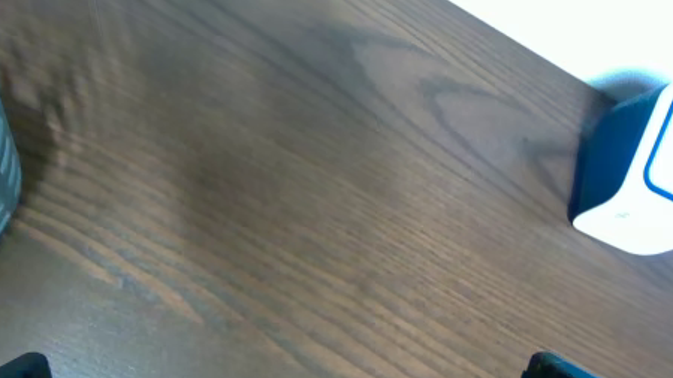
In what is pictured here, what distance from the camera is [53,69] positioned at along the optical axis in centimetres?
32.3

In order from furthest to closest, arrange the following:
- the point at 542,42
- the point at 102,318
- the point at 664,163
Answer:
the point at 542,42, the point at 664,163, the point at 102,318

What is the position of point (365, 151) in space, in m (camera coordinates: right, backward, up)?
(0.022, -0.394, 0.029)

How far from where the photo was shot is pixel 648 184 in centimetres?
40.0

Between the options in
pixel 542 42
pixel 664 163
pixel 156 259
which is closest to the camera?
pixel 156 259

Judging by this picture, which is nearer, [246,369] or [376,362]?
[246,369]

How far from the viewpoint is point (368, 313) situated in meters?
0.357

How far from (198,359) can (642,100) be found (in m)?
0.403

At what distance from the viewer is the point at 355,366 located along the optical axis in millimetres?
342

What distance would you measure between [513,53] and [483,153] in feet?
0.372

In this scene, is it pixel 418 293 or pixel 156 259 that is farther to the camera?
pixel 418 293

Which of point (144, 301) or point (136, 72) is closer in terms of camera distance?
point (144, 301)

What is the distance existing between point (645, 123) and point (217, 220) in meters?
0.339

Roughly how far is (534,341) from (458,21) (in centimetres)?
28.8

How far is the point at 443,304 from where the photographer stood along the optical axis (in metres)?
0.382

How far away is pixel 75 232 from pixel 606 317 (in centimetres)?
42.9

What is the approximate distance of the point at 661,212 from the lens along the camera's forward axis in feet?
1.329

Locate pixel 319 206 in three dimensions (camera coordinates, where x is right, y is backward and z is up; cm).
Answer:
(-1.4, -36.7, -1.4)

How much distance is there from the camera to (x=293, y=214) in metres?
0.358

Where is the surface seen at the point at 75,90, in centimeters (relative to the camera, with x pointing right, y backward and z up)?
(-18.3, -32.4, 6.9)

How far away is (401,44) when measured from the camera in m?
0.437

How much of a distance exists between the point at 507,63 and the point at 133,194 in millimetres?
355

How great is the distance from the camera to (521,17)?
46.5cm
